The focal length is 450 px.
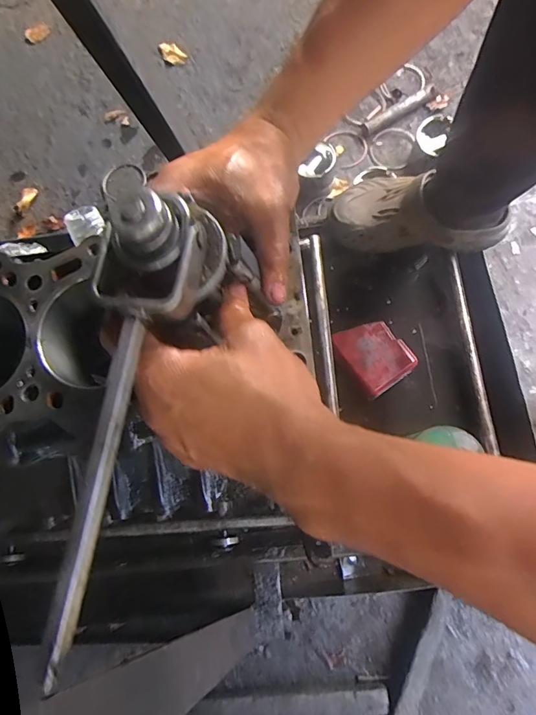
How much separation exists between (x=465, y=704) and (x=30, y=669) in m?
0.749

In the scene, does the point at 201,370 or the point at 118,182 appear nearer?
the point at 201,370

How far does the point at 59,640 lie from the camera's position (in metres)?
0.192

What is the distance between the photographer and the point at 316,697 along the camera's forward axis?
0.720 metres

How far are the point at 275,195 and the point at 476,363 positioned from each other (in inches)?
20.38

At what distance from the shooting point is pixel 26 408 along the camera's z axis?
35.6cm

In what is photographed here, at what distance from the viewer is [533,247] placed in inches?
35.09

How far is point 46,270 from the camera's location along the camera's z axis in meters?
0.379

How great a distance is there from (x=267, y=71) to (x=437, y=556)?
118.9 cm

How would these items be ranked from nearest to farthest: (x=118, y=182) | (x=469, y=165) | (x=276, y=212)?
(x=276, y=212) < (x=469, y=165) < (x=118, y=182)

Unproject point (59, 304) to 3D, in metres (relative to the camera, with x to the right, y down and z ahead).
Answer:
(-0.174, -0.044, 0.378)

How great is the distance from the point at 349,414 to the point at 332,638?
14.80 inches

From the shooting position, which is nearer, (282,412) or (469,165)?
(282,412)

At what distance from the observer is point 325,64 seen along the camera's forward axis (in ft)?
0.931

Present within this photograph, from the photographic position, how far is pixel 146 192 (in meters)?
0.219

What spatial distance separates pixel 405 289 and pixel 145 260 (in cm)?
73.7

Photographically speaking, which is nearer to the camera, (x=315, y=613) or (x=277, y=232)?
(x=277, y=232)

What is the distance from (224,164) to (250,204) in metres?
0.031

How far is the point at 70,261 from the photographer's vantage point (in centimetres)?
37.9

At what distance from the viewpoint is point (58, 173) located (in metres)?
1.023

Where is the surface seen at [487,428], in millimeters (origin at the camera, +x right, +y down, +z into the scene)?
(320, 103, 663)

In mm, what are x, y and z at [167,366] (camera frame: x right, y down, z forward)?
(-49, 5, 224)

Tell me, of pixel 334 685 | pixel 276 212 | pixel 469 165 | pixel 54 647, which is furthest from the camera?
pixel 334 685
